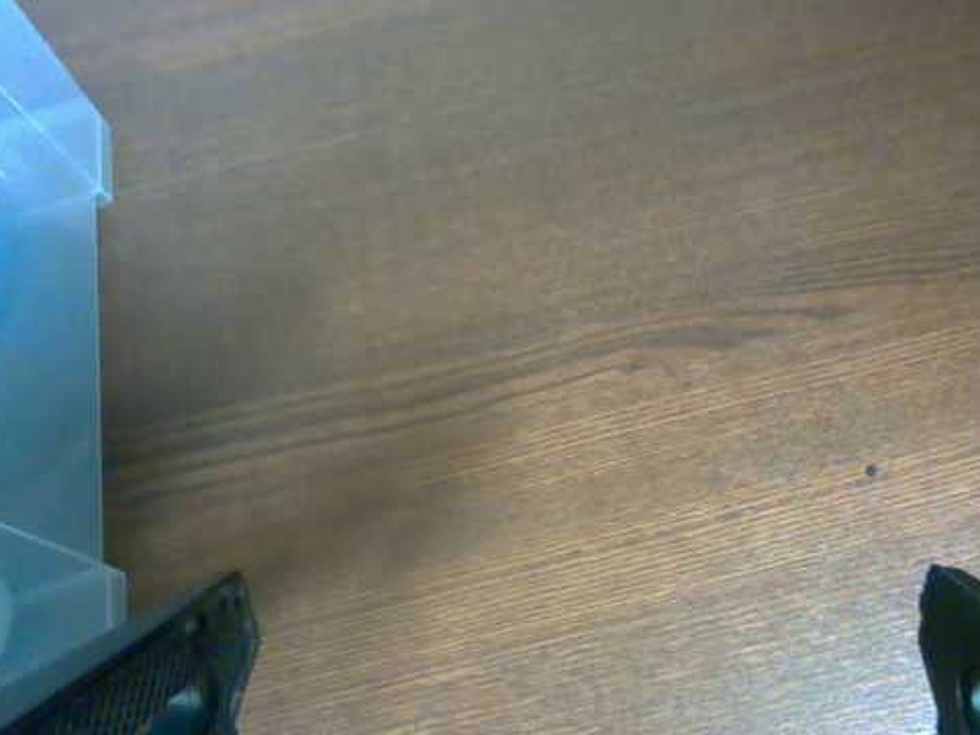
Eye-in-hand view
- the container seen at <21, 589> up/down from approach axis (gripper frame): 0.098 m down
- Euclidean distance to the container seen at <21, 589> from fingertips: 0.243 m
